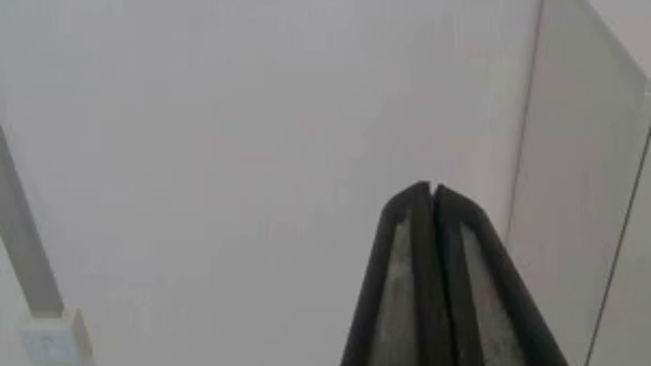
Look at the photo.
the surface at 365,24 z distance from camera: 652mm
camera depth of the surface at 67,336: 841mm
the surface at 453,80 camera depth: 677mm
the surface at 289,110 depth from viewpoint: 698mm
